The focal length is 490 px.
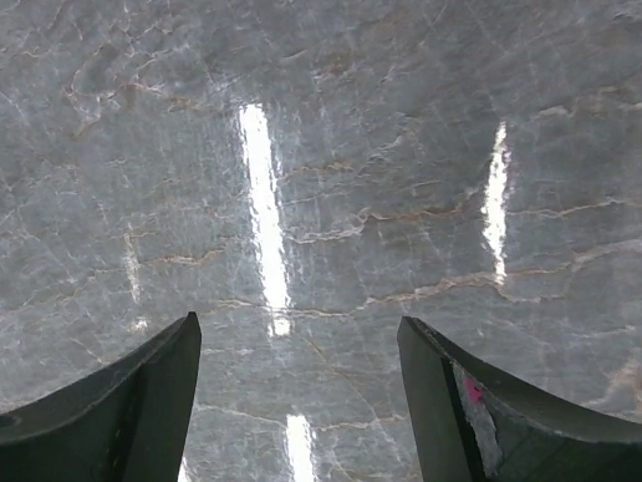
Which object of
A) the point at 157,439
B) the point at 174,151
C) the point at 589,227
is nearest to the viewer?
the point at 157,439

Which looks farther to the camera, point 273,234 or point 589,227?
point 273,234

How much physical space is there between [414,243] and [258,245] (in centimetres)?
7.6

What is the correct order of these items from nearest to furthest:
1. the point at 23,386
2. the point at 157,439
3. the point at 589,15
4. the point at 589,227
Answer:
the point at 157,439 < the point at 589,15 < the point at 589,227 < the point at 23,386

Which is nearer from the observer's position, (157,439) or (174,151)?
(157,439)

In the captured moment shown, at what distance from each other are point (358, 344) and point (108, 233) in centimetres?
14.5

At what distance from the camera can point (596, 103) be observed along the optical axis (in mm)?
190

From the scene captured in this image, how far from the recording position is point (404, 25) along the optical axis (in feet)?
0.644

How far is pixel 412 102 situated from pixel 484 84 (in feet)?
0.094

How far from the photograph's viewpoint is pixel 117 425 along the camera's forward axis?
0.265ft

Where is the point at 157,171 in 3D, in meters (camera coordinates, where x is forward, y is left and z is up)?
(0.240, 0.081, 0.035)

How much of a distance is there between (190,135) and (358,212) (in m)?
0.087

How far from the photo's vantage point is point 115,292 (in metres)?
0.269

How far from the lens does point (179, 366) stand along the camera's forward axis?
121mm

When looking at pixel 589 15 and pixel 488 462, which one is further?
pixel 589 15

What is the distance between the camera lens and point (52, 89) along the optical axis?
0.239 m

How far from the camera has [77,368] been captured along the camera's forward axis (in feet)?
0.964

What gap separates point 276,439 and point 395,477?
7.0cm

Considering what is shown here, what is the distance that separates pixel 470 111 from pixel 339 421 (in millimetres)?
171

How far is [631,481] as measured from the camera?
0.048 metres

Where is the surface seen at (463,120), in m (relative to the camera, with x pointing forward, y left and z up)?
(0.202, -0.058, 0.049)

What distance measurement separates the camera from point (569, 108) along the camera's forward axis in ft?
0.632

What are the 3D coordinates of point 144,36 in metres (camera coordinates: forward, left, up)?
(0.220, 0.080, 0.093)
